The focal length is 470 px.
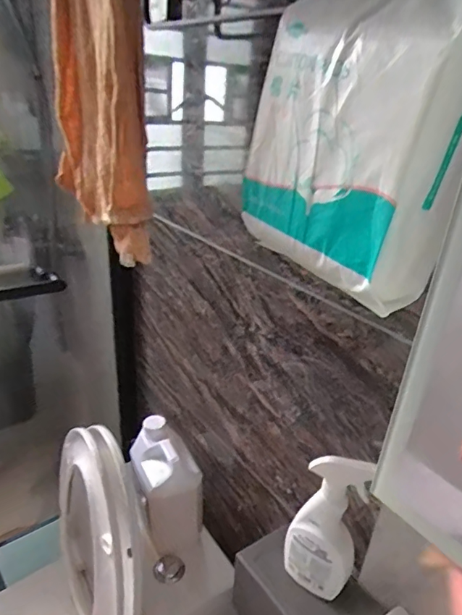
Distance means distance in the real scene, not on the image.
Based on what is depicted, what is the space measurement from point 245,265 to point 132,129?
27.8cm

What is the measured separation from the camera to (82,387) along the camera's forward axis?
5.640ft

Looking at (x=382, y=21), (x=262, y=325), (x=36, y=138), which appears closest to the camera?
(x=382, y=21)

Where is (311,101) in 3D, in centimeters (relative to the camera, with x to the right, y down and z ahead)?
(7.0, -17.6, 42.3)

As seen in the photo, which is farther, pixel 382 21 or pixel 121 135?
pixel 121 135

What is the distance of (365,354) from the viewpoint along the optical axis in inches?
23.57

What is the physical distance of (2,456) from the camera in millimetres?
1743

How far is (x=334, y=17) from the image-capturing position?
0.408m

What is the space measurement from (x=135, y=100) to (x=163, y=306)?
52.8cm

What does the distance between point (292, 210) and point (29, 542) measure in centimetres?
118.3

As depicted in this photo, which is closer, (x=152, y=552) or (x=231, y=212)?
(x=231, y=212)

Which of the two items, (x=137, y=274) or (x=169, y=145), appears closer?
(x=137, y=274)

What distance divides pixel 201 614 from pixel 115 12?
3.034 ft

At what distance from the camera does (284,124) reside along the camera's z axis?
18.00 inches

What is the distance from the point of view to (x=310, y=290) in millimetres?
660

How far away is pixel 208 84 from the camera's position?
237.7 centimetres

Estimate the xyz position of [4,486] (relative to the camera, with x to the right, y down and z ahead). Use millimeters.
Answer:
(-885, 703, 1766)

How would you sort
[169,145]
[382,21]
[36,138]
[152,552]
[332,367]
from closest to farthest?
[382,21]
[332,367]
[152,552]
[36,138]
[169,145]

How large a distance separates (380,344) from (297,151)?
0.265m

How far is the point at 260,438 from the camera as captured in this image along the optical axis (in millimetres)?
831

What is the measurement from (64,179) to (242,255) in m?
0.312

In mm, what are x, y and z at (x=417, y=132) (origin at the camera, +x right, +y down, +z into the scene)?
(134, -124, 348)

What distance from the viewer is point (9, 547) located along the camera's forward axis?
1.164 meters
